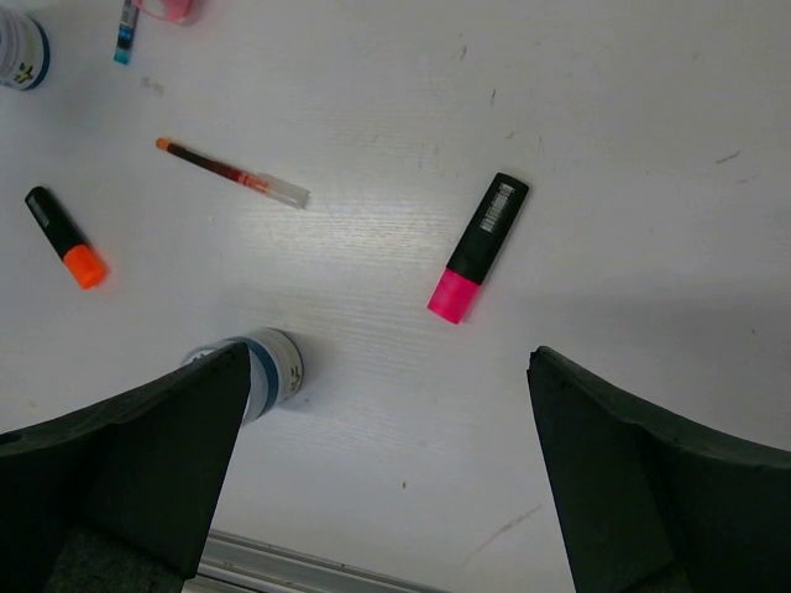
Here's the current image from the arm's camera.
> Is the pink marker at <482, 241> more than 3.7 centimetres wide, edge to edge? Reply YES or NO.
NO
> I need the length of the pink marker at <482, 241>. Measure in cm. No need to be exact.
10 centimetres or so.
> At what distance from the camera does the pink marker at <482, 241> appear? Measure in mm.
It's about 324 millimetres away.
